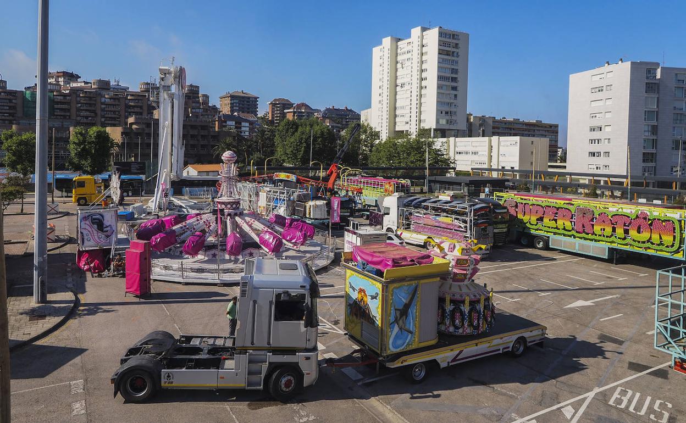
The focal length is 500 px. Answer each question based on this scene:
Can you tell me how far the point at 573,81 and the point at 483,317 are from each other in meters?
71.9

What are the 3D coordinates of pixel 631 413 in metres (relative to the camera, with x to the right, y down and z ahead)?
(6.44, 4.51, 11.23)

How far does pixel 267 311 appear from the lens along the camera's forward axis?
36.6 ft

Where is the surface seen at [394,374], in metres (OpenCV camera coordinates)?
(1.32, 4.18, 12.90)

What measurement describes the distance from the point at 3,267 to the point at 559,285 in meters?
21.8

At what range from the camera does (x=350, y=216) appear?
39.8 meters

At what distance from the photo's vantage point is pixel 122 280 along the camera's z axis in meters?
21.6

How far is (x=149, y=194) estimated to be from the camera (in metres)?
69.5

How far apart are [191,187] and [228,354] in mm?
59535

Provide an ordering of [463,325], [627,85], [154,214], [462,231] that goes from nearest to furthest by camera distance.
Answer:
[463,325]
[462,231]
[154,214]
[627,85]

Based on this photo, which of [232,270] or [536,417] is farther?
[232,270]

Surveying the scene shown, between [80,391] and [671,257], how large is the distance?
25426 millimetres

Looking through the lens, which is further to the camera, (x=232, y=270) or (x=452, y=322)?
(x=232, y=270)

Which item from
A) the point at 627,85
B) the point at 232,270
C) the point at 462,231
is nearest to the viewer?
the point at 232,270

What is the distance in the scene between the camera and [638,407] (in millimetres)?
11484

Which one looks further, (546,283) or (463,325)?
(546,283)

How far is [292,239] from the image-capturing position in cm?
2509

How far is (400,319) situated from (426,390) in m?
1.83

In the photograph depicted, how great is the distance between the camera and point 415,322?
40.2 feet

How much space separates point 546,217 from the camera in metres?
30.9

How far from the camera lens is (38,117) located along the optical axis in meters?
16.8

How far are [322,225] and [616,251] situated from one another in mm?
19336

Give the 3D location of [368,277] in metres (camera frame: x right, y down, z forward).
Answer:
(0.63, 1.61, 12.34)
